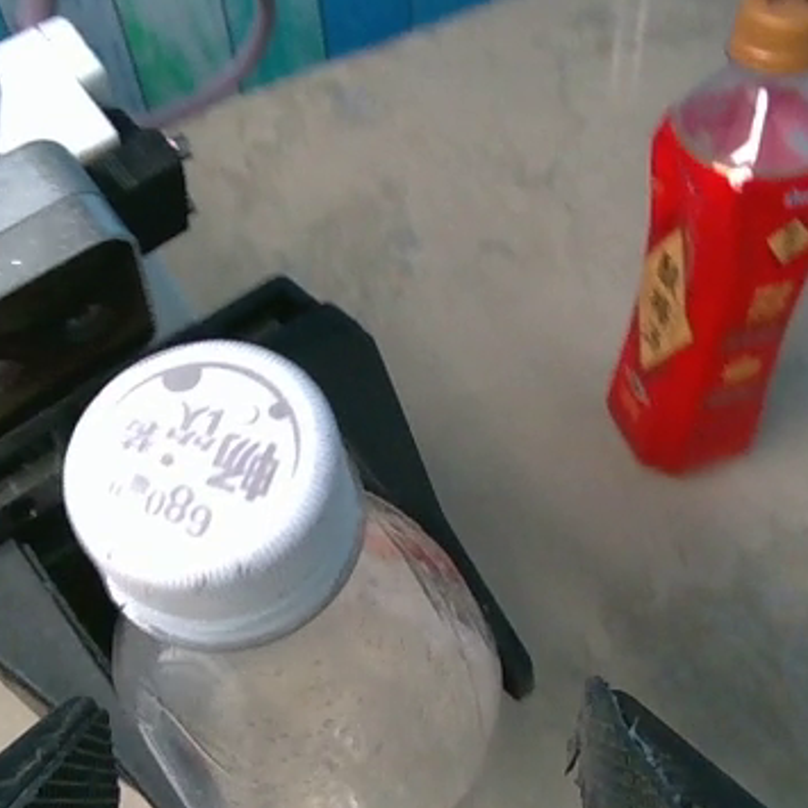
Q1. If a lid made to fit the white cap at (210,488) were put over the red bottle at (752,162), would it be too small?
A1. Yes.

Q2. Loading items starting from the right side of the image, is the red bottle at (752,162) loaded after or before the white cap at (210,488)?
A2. Before.

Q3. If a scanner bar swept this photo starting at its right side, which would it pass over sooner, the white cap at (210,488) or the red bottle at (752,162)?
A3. The red bottle.

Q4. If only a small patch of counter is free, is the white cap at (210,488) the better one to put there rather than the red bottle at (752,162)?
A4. Yes.

